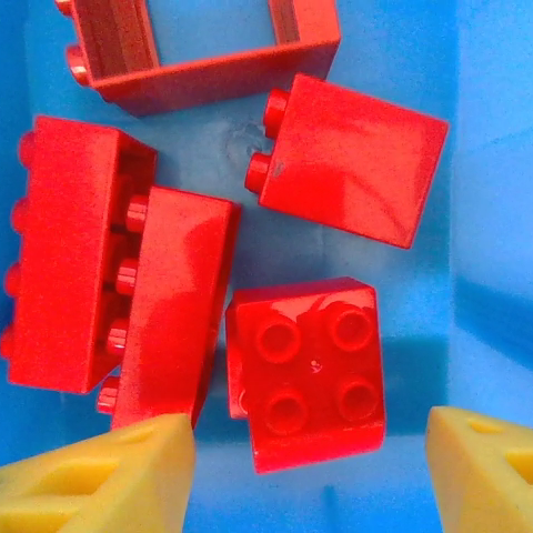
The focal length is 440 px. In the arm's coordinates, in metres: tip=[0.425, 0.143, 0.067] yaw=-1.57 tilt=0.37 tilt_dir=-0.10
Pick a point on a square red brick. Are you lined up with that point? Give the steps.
Square red brick: at (305, 372)
Spot straight below the gripper: (308, 424)
Offset right in the picture ~ -0.001 m
Offset up in the picture ~ 0.012 m
Picture right, in the arm's axes = (cos(yaw), sin(yaw)) = (cos(-1.57), sin(-1.57)) = (0.001, -1.000)
Picture up, in the arm's axes = (-sin(yaw), cos(yaw)) = (1.000, 0.001)
Move = offset right * picture right + offset up * picture up = -0.001 * (0.001, -1.000) + 0.012 * (1.000, 0.001) = (0.012, 0.001) m
Goal = tip + move = (0.425, 0.143) + (0.012, 0.001) = (0.437, 0.144) m
Length of the move = sqrt(0.012**2 + 0.001**2) = 0.012 m
Lined up (within 0.02 m)? 0.012 < 0.02, so yes
